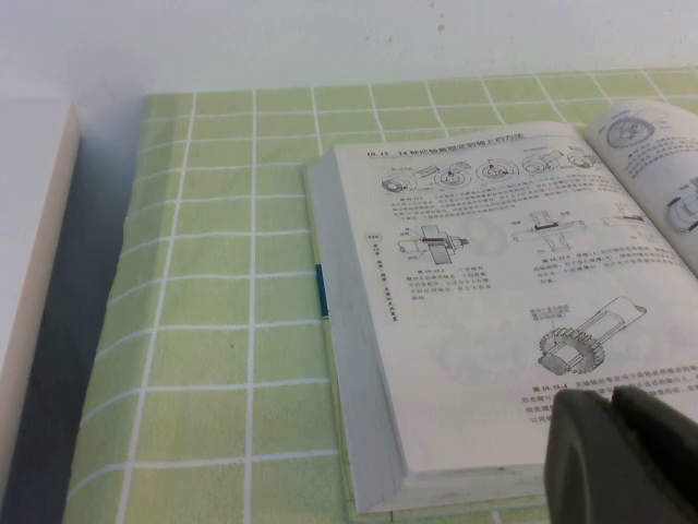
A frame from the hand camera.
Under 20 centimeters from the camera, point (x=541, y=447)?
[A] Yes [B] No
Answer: [B] No
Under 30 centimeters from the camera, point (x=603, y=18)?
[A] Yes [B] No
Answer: [B] No
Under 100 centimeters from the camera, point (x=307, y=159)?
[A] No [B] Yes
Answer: [B] Yes
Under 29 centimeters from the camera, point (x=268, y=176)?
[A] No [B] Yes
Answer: [A] No
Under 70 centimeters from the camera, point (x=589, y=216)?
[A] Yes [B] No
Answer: [A] Yes
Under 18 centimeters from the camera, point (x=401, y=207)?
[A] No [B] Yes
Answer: [A] No
